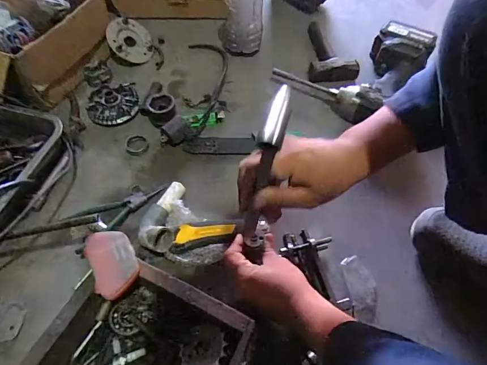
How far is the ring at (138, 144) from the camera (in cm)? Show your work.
Opposite edges: (125, 145), (149, 145)
Physical size ≈ 4.4 cm
Apparent size = 149 − 125 = 24 px
Focal length ≈ 350 px
Distance from the camera = focal length × physical size ÷ apparent size = 350 × 4.4 ÷ 24 = 64.2 cm
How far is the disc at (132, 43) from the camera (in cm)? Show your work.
Opposite edges: (106, 40), (152, 40)
Physical size ≈ 10.1 cm
Apparent size = 152 − 106 = 46 px
Distance from the camera = focal length × physical size ÷ apparent size = 350 × 10.1 ÷ 46 = 76.8 cm
